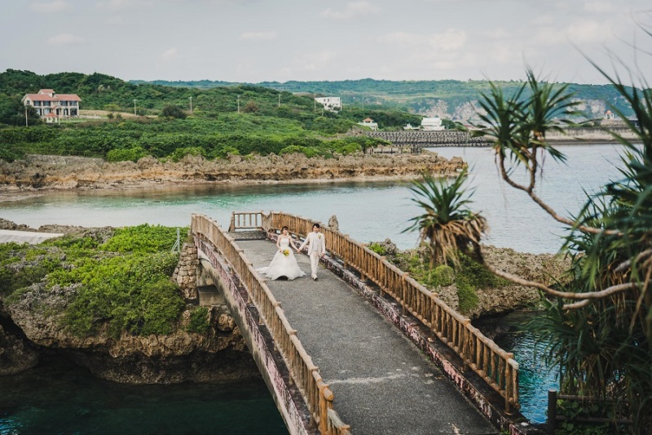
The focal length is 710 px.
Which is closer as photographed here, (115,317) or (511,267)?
(115,317)

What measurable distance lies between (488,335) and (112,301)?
12.9 meters

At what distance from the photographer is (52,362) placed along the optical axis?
79.4ft

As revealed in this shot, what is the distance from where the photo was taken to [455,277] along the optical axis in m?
24.7

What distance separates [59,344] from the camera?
2205 cm

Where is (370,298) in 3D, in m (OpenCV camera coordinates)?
(1.00, 1.82, 16.16)

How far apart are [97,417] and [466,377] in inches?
508

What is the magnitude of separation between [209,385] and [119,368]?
9.61 feet

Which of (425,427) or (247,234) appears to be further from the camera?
(247,234)

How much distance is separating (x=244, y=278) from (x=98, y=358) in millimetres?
8533

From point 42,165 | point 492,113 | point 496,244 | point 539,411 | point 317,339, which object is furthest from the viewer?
point 42,165

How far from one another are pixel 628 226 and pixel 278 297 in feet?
33.6

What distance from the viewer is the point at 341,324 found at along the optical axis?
14.7 m

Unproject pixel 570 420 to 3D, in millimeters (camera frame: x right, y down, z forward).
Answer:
(3701, 3066, 10797)

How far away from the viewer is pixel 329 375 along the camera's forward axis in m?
12.2

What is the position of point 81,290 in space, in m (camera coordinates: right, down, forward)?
(-7.88, 2.34, 23.06)

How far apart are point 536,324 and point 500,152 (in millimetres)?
3722

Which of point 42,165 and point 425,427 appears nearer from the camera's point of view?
point 425,427

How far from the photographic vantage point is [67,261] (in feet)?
85.1

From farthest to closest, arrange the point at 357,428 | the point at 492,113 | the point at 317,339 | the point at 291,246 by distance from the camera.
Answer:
the point at 291,246
the point at 317,339
the point at 357,428
the point at 492,113

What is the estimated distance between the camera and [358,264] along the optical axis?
18016 millimetres

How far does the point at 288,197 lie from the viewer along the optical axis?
71562 mm

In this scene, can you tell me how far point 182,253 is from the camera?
2384cm
